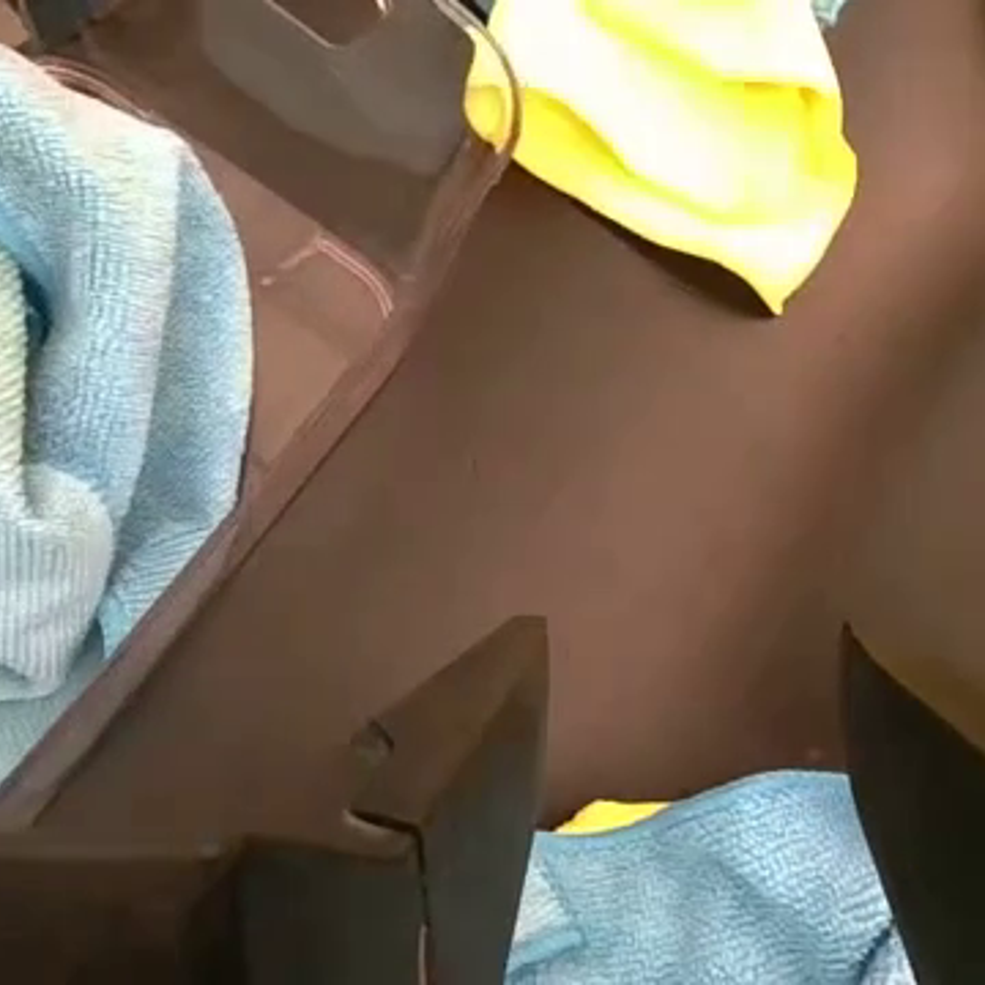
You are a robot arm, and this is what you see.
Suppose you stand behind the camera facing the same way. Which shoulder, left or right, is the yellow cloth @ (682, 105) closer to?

right

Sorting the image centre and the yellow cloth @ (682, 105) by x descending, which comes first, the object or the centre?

the object

